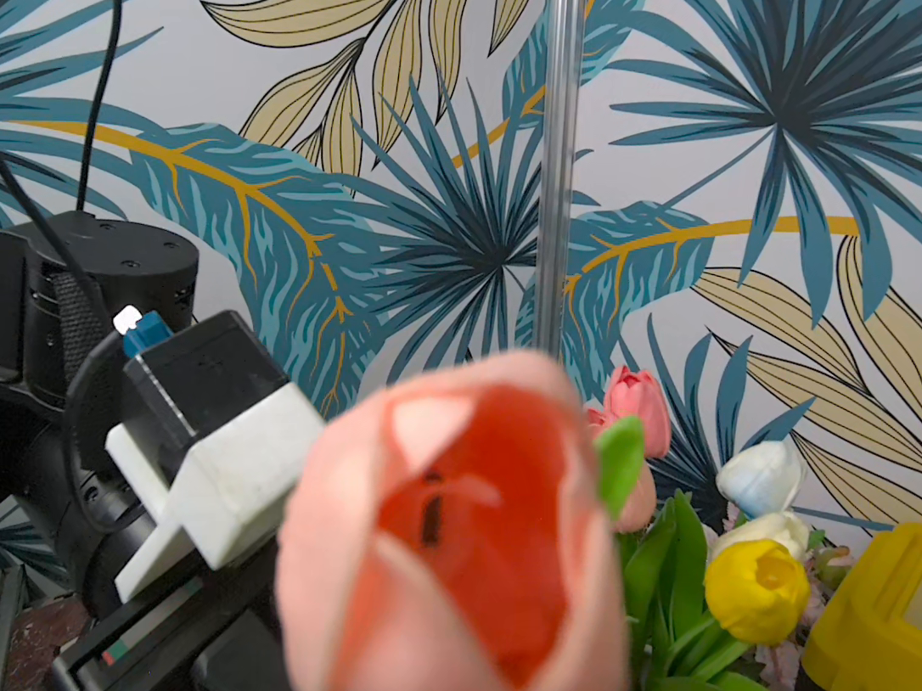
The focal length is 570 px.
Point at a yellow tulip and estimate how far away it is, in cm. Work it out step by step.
Location: (758, 588)
Endpoints: (722, 626), (792, 556)
Apparent size = √((792 - 722)² + (626 - 556)²) = 99 px
Physical size ≈ 3.8 cm
Distance = focal length · physical size / apparent size = 570 · 3.8 / 99 = 21.9 cm
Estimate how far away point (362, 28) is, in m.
0.673
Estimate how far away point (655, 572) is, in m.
0.298
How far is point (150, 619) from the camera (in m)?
0.163
